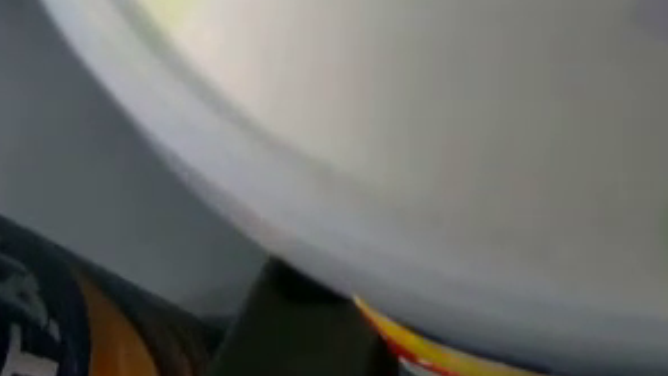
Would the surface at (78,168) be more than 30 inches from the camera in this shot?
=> nope
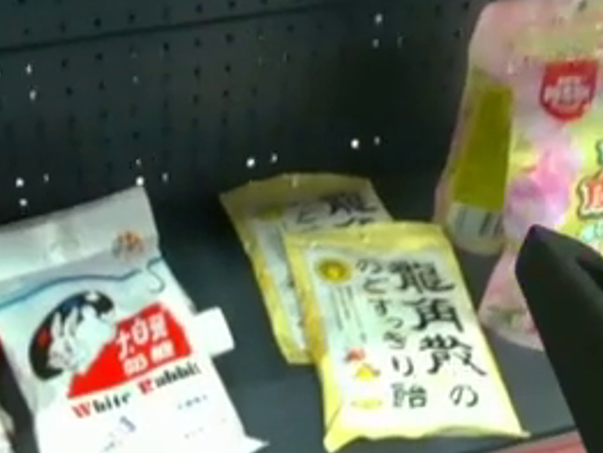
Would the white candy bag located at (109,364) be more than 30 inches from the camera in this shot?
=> nope
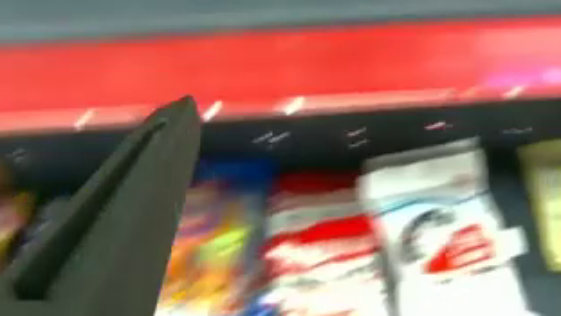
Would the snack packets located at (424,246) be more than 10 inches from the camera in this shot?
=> yep
